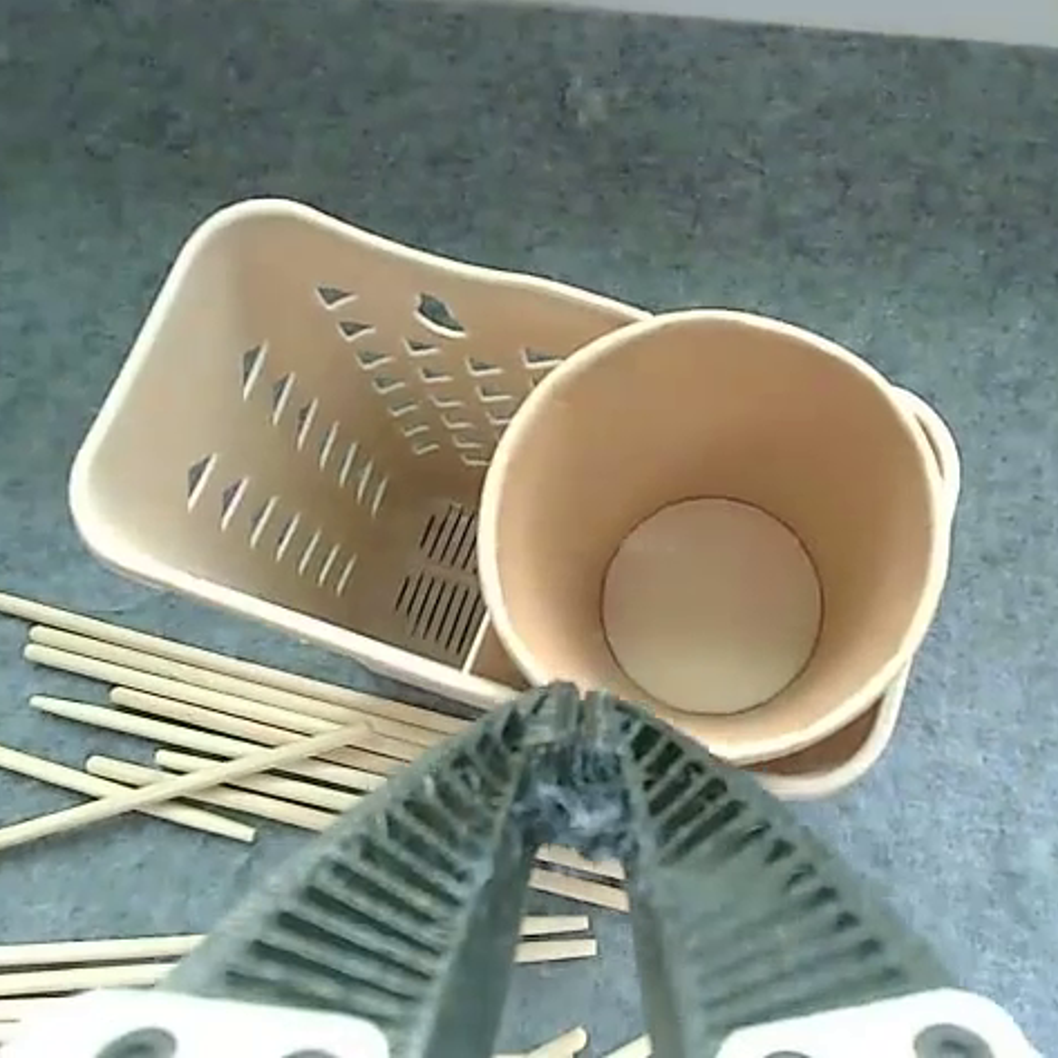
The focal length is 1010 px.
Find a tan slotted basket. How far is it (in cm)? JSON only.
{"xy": [285, 459], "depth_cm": 24.5}
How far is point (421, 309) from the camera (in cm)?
21.8
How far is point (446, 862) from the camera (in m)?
0.095
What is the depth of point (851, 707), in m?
0.151
